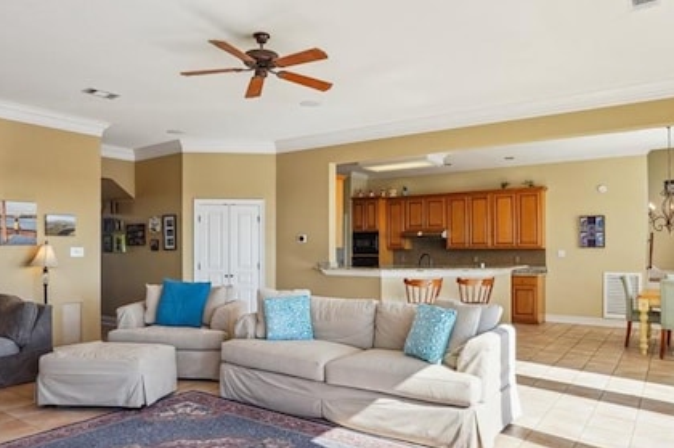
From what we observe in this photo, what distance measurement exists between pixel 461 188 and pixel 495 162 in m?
0.95

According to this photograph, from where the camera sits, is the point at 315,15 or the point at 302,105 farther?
the point at 302,105

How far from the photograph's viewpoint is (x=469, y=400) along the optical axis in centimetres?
310

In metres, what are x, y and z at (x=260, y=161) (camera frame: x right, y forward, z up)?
(-1.13, 7.58, 0.91)

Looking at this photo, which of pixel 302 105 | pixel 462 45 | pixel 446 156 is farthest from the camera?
pixel 446 156

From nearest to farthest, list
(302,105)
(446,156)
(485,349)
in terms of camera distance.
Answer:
(485,349)
(302,105)
(446,156)

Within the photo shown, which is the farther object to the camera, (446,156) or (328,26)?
(446,156)

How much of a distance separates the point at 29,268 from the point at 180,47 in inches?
133

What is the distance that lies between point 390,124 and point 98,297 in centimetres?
432

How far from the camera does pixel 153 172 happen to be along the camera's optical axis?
7.90m

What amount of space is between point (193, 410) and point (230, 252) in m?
3.66

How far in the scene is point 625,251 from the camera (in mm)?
8361

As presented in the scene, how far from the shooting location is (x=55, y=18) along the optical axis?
3.55m

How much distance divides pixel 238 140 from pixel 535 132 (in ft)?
13.2

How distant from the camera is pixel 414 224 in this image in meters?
10.1

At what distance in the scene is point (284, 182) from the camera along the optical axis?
24.7 ft

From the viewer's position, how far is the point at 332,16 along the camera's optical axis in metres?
3.55

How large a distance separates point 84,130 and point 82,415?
3.83 m

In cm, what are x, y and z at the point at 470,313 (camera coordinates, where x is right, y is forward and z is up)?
(96, 366, -65)

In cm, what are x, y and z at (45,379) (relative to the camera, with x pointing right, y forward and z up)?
(-233, 397, -125)

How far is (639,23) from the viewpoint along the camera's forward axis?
3.68m

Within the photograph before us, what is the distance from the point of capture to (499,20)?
3625mm

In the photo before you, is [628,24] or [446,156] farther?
[446,156]
